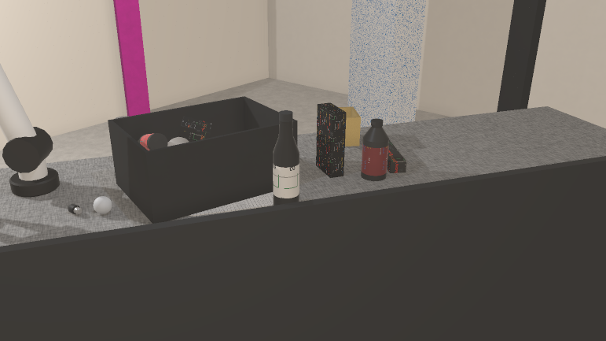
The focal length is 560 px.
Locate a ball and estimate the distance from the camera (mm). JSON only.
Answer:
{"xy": [102, 205], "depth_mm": 1248}

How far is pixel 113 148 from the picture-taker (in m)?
1.362

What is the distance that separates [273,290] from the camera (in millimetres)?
1029

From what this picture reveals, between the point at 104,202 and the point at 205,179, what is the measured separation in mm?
233

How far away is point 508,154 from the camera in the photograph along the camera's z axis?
163.2cm

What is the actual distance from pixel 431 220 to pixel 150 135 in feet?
2.175

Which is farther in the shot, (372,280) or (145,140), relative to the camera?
(145,140)

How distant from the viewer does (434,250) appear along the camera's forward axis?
3.693ft

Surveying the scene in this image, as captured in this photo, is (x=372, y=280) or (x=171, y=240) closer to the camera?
(x=171, y=240)

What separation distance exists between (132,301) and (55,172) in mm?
613

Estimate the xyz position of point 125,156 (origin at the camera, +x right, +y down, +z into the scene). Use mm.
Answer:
(-412, -33, 1289)

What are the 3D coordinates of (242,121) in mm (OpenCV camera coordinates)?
(-169, -136, 1563)

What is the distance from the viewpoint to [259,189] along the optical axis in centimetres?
135.6

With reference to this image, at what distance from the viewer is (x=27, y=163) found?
4.328 feet

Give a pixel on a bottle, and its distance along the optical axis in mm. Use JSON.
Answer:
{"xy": [153, 141], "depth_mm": 1286}

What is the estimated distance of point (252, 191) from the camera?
1346mm

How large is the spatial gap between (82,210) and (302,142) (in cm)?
69.7

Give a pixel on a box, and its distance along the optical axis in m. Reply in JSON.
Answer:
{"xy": [330, 139], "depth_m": 1.431}

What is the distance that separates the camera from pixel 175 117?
4.730ft

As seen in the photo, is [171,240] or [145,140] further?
[145,140]
